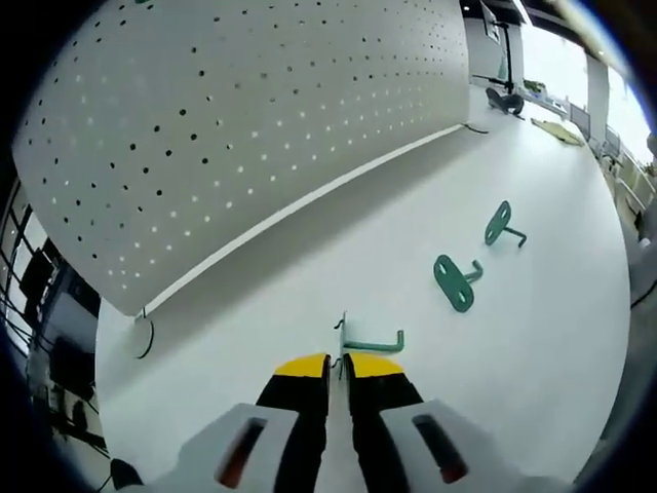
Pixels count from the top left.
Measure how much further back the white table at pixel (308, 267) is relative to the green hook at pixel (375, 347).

Looks like 58 millimeters.

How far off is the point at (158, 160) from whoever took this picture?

The depth is 126 millimeters.

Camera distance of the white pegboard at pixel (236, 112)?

Around 147 millimeters.

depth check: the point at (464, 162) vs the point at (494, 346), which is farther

Probably the point at (464, 162).

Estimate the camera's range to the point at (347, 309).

Roughly 153 millimeters from the viewpoint.

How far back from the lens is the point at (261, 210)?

It's 221 millimeters away.

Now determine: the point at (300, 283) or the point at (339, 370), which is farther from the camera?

The point at (300, 283), it's more distant.

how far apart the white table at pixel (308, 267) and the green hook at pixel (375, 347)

Estimated: 90 millimeters.

